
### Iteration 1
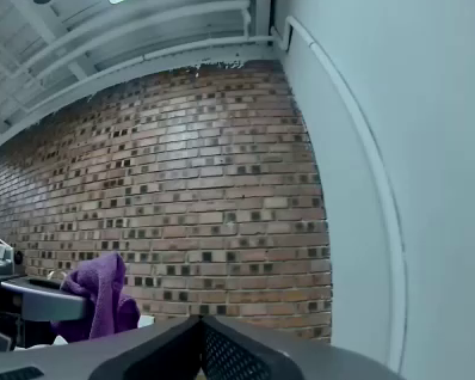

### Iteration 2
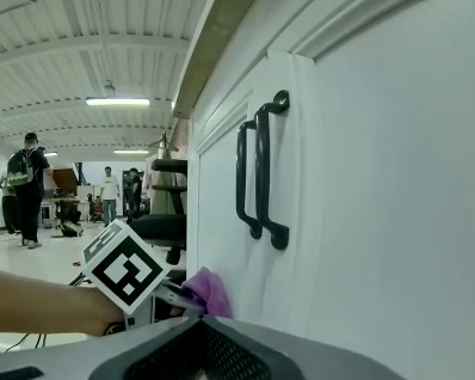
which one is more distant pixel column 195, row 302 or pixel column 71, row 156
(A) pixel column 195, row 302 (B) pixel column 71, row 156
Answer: B
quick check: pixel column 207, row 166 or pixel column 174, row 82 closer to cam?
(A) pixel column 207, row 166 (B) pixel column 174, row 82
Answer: A
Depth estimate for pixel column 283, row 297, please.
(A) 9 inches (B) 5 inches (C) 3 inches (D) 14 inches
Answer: B
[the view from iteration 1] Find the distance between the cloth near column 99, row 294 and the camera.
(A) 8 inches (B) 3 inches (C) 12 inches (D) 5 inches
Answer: D
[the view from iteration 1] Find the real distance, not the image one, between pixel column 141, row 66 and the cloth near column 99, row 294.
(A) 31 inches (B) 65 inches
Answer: B
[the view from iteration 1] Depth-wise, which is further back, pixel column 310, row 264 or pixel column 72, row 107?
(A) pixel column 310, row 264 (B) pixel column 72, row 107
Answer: B
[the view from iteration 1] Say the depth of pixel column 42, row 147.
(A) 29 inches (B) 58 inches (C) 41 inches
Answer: C
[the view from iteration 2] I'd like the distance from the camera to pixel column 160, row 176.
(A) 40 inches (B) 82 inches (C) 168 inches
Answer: B
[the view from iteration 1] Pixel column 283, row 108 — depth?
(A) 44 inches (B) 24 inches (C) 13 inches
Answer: A
